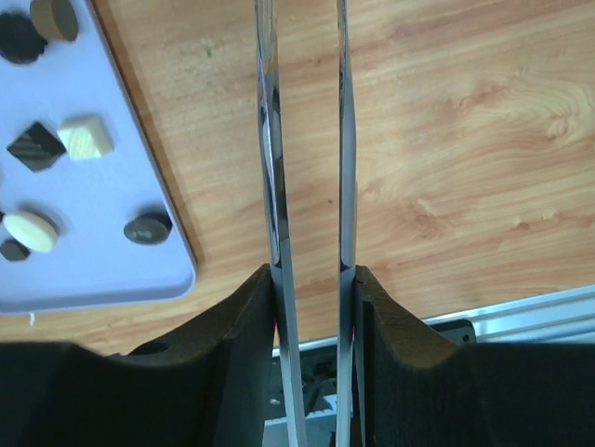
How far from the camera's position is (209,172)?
31.1 cm

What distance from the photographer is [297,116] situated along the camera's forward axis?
0.920 ft

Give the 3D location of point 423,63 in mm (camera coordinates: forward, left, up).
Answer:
(253, -82, 104)

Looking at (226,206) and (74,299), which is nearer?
(226,206)

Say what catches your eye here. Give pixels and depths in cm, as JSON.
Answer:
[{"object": "tray", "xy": [100, 186], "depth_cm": 32.2}]

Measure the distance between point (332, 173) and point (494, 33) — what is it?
0.463 ft

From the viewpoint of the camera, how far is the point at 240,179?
1.023 ft

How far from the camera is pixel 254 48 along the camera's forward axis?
25.8cm

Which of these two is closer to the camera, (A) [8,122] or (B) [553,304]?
(A) [8,122]

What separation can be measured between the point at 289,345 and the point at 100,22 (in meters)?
0.24

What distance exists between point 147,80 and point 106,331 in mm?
270

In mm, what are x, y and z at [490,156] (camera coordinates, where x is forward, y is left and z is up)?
(284, -143, 49)

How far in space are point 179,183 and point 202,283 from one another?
0.10 metres

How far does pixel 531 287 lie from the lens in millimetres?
350

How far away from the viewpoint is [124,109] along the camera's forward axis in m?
0.28

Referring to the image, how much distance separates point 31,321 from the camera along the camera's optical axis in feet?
1.38

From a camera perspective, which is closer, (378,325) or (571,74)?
(378,325)

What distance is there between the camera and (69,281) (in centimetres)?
38.3
